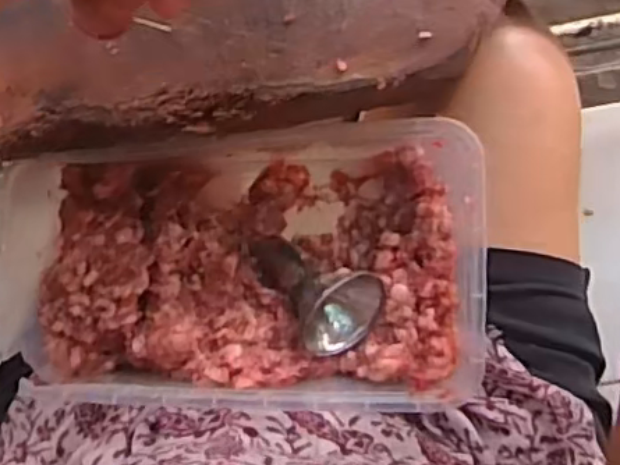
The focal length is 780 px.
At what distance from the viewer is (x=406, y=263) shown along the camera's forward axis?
0.452 m

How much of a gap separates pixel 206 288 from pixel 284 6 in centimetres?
17.5

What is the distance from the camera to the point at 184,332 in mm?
423

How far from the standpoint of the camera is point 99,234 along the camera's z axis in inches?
16.83

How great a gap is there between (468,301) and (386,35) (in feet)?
0.490

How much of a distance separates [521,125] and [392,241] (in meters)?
0.102

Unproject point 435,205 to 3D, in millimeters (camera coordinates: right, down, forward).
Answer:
(69, -15, 447)

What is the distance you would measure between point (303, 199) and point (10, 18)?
0.204 m

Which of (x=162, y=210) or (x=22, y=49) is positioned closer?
(x=22, y=49)

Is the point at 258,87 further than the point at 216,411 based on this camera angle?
No

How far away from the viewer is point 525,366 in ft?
1.549

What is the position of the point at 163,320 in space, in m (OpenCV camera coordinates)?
(-0.083, 0.050, 0.435)

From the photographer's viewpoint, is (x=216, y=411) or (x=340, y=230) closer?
(x=216, y=411)

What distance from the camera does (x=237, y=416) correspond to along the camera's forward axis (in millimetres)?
429

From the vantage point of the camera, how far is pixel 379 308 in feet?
1.496

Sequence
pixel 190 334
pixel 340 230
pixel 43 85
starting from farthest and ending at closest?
pixel 340 230 → pixel 190 334 → pixel 43 85

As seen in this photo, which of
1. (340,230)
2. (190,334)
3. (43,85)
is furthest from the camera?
(340,230)

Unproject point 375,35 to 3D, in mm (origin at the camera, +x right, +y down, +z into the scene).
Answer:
(30, -92, 368)

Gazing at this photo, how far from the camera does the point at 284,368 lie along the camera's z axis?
0.438 meters

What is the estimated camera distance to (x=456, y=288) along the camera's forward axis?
44.2 centimetres

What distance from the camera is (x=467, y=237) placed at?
16.83 inches

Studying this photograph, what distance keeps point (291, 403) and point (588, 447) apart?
0.594 ft

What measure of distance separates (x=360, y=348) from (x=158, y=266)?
0.126 m
